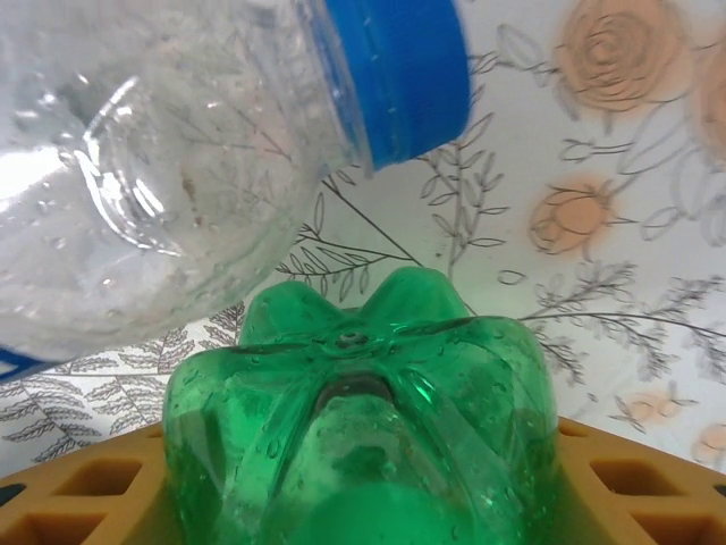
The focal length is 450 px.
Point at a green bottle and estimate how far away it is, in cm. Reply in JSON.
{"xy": [361, 432], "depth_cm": 5.5}
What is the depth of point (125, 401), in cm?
12.1
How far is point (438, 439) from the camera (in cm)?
5.6
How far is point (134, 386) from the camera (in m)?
0.120
